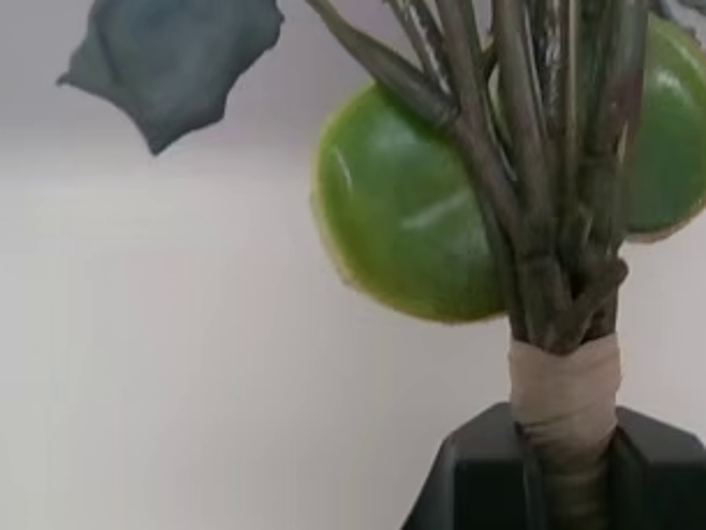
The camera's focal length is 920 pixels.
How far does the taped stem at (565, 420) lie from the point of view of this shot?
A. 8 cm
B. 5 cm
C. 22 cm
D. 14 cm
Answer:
A.
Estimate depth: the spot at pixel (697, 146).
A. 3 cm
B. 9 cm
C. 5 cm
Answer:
B.
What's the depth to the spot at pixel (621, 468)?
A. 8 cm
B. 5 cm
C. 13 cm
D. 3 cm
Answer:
A.
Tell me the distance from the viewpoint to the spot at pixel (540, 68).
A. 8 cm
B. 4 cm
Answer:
A.
